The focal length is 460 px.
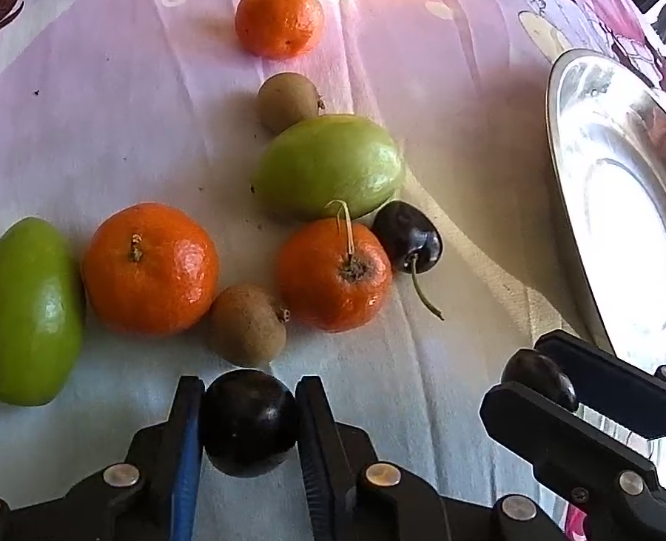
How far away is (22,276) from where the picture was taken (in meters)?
0.101

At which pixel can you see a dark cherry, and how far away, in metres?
(249, 421), 0.104 metres

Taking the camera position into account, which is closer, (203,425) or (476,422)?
(203,425)

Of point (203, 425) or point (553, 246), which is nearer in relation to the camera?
point (203, 425)

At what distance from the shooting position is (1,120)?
0.132 m

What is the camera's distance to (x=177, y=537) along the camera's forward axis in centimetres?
6.6

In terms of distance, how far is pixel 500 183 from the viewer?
0.207 meters

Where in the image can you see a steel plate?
[573, 180]

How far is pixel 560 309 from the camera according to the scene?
199mm

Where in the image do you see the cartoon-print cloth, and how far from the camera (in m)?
(100, 76), 0.151 m

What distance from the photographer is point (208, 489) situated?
12.6cm

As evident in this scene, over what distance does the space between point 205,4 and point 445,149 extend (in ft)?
0.421

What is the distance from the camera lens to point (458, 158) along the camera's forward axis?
20.1 cm

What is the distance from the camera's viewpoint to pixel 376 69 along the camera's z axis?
20.1 centimetres

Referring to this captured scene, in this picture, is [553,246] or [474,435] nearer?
[474,435]

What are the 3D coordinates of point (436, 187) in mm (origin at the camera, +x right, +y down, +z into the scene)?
(46, -35, 192)

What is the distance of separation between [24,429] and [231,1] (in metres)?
0.199

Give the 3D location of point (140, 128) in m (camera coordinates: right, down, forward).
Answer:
(-0.069, -0.053, 0.151)

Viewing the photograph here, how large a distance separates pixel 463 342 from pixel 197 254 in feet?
0.355

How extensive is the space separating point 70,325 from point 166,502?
0.209 feet
